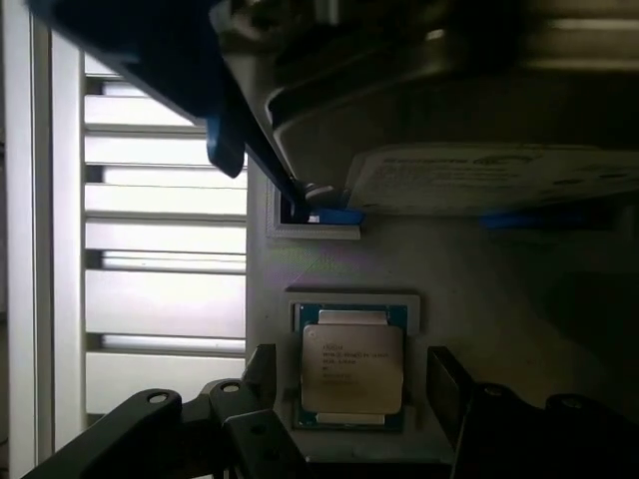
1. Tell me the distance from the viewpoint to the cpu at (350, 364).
About 6.4 inches
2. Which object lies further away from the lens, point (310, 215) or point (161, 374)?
Point (161, 374)
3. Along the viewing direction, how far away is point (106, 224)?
About 7.2 inches
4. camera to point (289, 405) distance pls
About 6.9 inches
